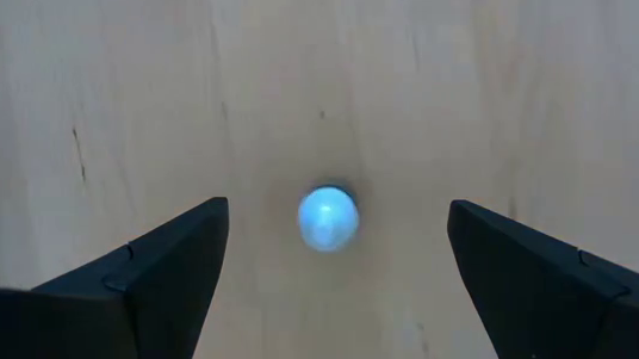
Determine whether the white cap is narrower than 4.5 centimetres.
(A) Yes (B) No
A

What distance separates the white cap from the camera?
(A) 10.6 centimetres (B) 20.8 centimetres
A

